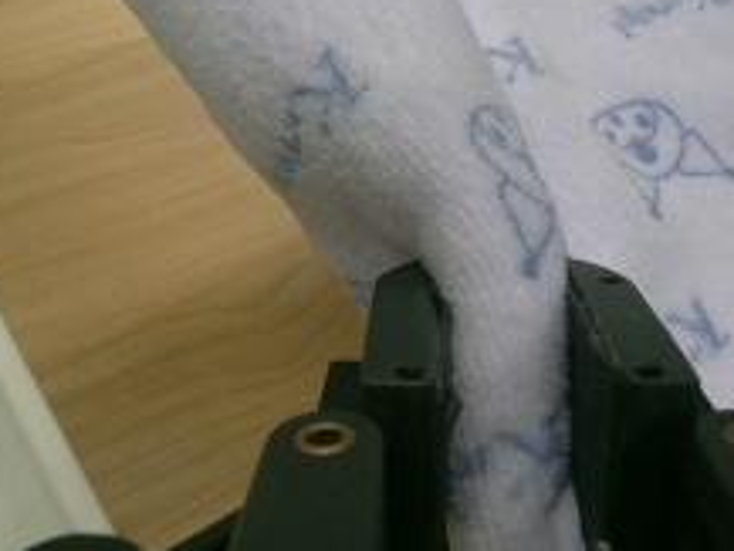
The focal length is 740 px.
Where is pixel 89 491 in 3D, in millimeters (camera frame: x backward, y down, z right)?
(-129, 37, -47)

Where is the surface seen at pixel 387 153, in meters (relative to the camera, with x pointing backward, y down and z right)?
(-0.091, -0.015, 0.003)

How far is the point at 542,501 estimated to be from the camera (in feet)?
0.289

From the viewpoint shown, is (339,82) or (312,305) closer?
(339,82)

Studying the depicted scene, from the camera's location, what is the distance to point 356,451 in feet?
0.224

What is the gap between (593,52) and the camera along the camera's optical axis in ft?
0.450

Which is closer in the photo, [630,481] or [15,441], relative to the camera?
[630,481]

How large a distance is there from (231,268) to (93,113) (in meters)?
0.103

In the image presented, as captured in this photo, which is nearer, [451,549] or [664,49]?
[451,549]

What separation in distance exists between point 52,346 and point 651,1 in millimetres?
200

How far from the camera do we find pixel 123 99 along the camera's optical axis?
31.8 centimetres

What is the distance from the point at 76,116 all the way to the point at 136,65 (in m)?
0.041

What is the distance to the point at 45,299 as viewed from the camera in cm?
25.2

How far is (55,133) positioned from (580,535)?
27.5 cm

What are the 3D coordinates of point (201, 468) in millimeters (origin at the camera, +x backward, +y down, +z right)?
(-218, 56, -48)

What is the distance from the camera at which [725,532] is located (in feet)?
0.203

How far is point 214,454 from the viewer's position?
221 mm

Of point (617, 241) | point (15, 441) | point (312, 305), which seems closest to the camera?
point (617, 241)

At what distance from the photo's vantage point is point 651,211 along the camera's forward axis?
0.120 meters

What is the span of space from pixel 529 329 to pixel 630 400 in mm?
19

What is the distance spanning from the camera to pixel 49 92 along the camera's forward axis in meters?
0.317

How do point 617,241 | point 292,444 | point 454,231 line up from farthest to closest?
point 617,241 → point 454,231 → point 292,444

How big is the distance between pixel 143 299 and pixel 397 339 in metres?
0.188
